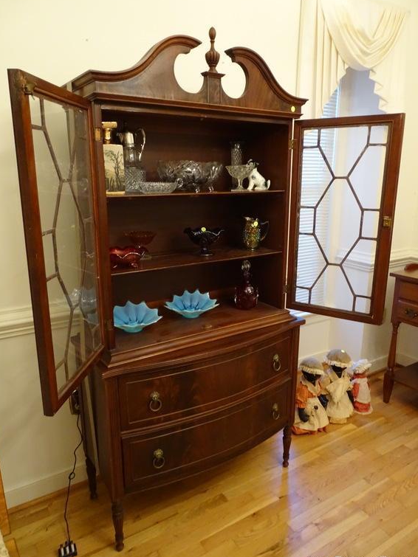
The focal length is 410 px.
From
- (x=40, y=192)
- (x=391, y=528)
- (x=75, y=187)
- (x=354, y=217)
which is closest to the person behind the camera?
(x=40, y=192)

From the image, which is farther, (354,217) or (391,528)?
(354,217)

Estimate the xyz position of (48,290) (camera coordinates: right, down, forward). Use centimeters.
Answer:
(-49, 4, 124)

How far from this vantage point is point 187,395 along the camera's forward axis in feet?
5.51

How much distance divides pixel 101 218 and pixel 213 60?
76 cm

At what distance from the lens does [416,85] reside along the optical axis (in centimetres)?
268

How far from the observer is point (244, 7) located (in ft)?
6.58

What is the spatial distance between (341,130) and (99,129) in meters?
1.19

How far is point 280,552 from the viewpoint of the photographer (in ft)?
5.46

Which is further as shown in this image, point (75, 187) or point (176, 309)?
point (176, 309)

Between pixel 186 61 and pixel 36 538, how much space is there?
7.31 ft

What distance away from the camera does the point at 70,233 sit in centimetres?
146

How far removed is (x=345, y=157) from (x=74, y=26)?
1.33m

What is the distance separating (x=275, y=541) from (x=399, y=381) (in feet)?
4.67

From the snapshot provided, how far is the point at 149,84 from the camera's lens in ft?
4.79

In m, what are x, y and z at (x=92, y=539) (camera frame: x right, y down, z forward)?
(-0.50, 1.13, 1.75)

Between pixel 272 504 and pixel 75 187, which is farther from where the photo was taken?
pixel 272 504

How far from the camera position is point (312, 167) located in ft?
6.68

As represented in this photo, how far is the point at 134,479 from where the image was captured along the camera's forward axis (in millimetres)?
1649

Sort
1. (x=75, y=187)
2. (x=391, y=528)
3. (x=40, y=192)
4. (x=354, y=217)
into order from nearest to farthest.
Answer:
1. (x=40, y=192)
2. (x=75, y=187)
3. (x=391, y=528)
4. (x=354, y=217)

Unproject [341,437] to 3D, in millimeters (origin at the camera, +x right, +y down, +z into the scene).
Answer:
(781, 935, 2376)

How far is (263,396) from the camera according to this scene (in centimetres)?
191

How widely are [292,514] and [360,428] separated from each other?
2.73 ft
